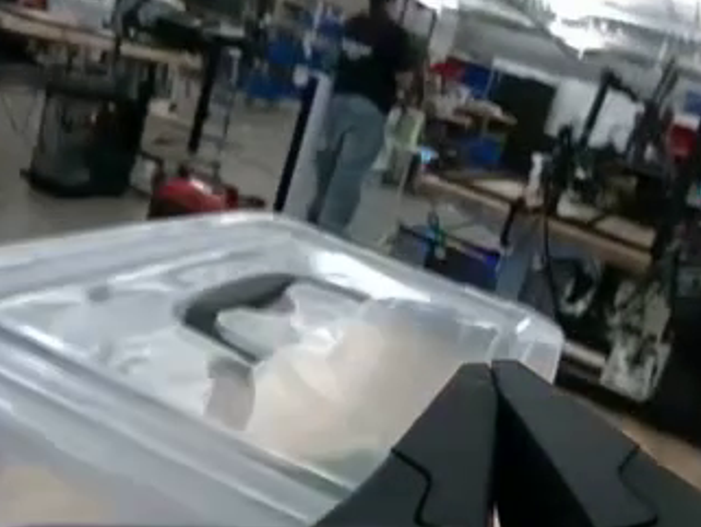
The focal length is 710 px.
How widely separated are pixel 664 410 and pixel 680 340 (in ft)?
0.252

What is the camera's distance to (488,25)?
4635mm

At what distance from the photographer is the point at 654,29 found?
14.001ft

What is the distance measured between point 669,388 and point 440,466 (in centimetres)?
73.5

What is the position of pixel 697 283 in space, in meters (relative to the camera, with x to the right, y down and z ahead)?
(0.301, 0.017, 0.586)

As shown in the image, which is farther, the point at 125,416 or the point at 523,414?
the point at 125,416

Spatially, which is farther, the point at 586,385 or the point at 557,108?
the point at 557,108

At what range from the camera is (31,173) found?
12.346ft

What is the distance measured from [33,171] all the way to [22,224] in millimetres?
666

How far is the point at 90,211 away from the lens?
3.558m

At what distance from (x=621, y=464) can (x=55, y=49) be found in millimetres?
3923

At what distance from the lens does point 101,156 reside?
3711 millimetres

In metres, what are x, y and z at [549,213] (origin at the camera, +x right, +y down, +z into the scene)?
(0.603, -0.152, 2.098)

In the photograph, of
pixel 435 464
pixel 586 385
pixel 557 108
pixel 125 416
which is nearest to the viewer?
pixel 435 464

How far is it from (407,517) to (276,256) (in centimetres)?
29.4

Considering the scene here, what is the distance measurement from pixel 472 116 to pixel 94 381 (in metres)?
4.329

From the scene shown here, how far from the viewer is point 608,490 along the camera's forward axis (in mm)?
63

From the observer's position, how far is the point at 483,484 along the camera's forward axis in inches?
2.59

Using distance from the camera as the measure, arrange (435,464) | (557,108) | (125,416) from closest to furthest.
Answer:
(435,464) < (125,416) < (557,108)

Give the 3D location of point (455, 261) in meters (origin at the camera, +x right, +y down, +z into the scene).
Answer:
(0.398, -0.008, 2.642)

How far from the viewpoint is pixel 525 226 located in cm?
213.8

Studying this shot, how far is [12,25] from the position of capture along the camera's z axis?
3.141 meters
